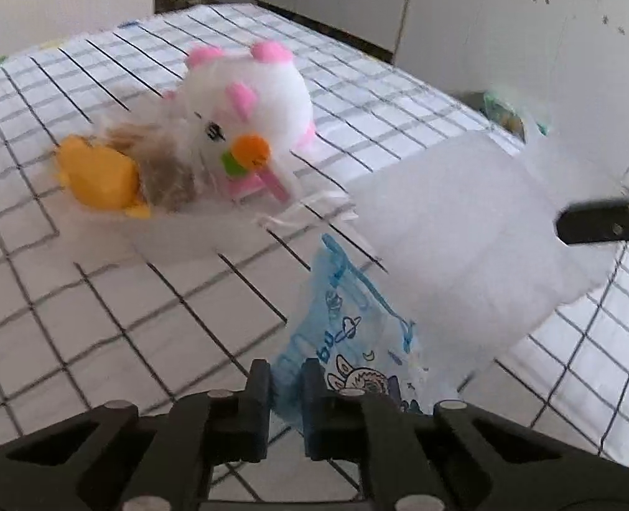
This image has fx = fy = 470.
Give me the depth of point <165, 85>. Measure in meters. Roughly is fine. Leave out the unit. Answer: 0.43
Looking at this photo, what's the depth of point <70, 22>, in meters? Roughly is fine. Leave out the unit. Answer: 1.07
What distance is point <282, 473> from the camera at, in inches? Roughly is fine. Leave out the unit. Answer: 8
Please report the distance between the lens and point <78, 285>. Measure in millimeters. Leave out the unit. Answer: 249
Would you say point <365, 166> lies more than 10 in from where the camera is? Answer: yes
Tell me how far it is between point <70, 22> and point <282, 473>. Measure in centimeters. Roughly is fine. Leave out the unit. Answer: 134
